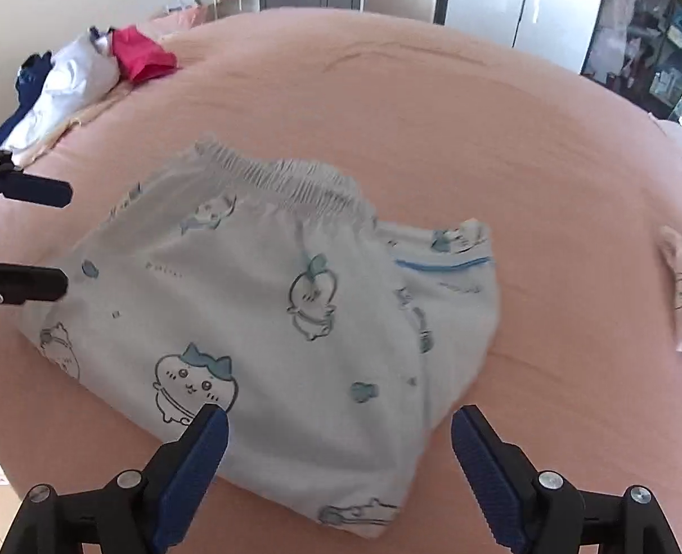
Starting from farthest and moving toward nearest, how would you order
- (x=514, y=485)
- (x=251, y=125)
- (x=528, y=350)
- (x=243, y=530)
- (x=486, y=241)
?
(x=251, y=125)
(x=486, y=241)
(x=528, y=350)
(x=243, y=530)
(x=514, y=485)

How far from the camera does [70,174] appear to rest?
0.925 feet

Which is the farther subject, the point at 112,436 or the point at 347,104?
the point at 347,104

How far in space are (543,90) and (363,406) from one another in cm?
71.3

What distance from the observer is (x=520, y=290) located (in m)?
0.194

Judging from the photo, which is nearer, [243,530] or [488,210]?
[243,530]

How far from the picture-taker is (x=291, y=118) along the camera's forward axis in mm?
332

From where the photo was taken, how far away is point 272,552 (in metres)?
0.102

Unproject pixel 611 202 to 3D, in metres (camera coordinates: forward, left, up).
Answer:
(0.282, -0.288, 0.089)

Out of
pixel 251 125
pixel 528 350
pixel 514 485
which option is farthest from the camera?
pixel 251 125

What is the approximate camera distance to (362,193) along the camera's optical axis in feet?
0.812

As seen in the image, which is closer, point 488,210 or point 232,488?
point 232,488

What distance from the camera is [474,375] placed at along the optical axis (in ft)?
0.491

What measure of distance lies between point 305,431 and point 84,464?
116mm

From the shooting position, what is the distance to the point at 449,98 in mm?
405

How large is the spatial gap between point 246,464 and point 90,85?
55.5cm

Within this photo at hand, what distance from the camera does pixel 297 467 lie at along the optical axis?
119 mm

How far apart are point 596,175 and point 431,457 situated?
0.382 meters

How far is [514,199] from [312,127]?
0.198 metres

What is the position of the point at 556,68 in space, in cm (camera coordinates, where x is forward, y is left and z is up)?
(76.1, -64.4, 65.7)

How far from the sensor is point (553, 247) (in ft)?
0.732

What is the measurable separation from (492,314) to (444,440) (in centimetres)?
7.1

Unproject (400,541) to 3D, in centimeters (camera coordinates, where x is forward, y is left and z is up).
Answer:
(10.7, -2.4, -10.5)
